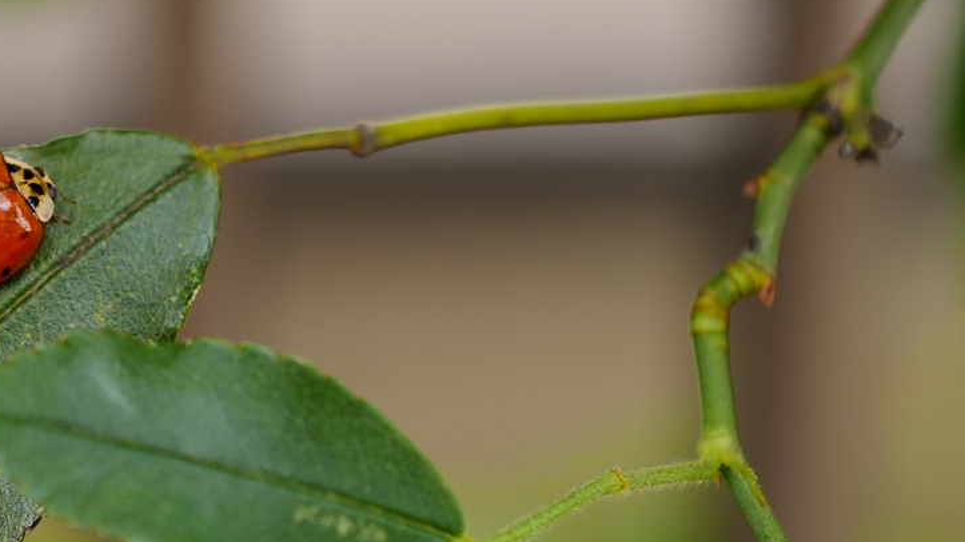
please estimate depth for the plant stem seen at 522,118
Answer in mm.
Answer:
Around 80 mm.
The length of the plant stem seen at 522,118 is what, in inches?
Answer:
Roughly 1.0 in at its longest.
